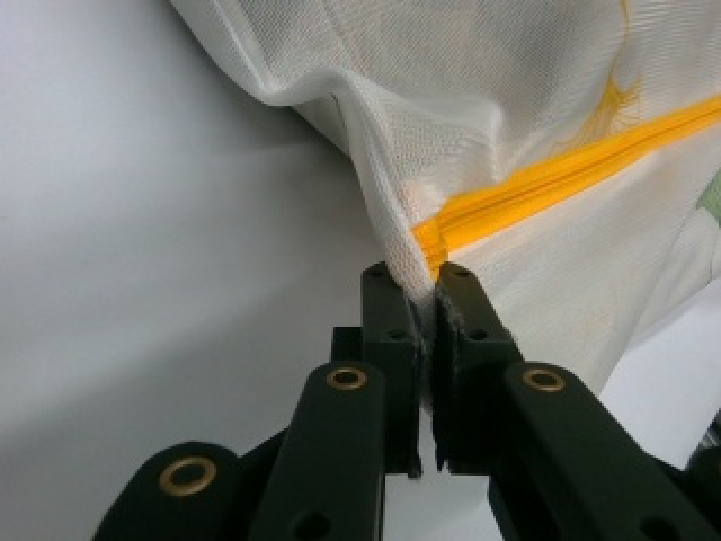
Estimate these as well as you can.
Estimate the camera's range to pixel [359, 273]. about 15.7 centimetres
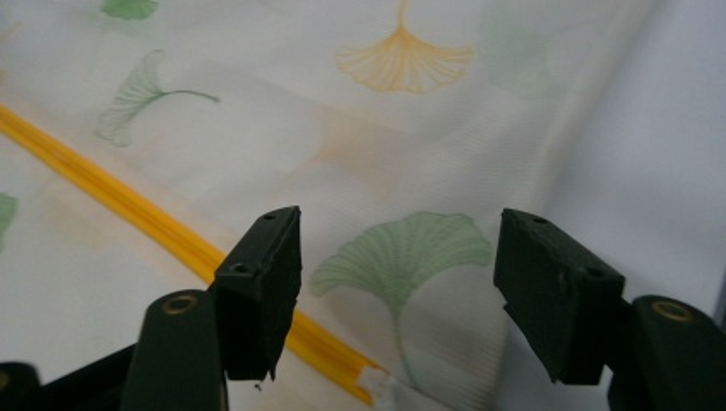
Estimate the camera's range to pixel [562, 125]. about 13.7 centimetres
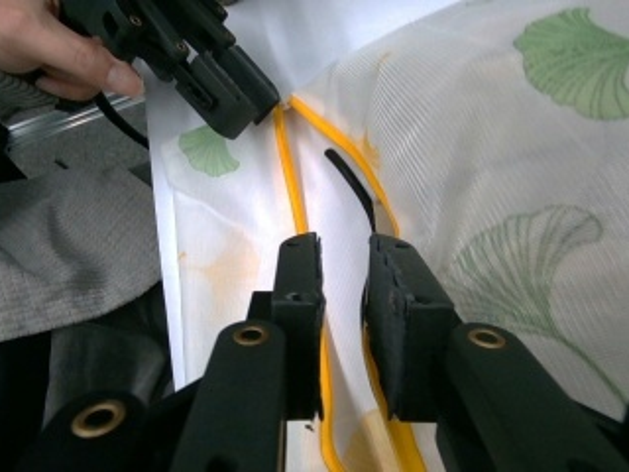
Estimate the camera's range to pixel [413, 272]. about 9.0 centimetres
